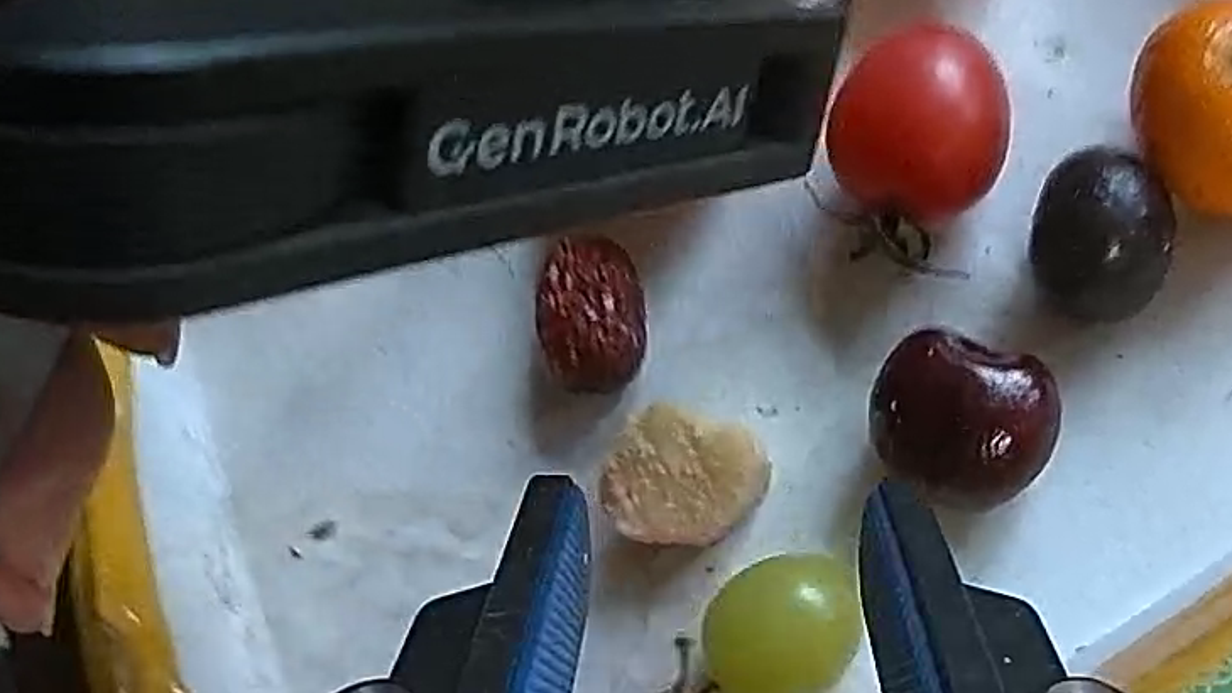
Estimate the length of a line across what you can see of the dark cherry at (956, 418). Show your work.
Actual span ≈ 2.9 cm
Endpoints: (873, 393), (1054, 449)
Span in pixels = √((1054 − 873)² + (449 − 393)²) = 189 px
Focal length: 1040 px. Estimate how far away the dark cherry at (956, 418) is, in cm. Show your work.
Depth = focal length × actual span / span in pixels = 1040 × 2.9 / 189 = 16.0 cm
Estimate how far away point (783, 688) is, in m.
0.150
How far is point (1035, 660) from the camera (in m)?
0.084
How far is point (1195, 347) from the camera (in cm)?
16.1
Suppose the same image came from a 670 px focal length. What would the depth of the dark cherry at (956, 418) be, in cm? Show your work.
Depth = focal length × actual span / span in pixels = 670 × 2.9 / 189 = 10.3 cm
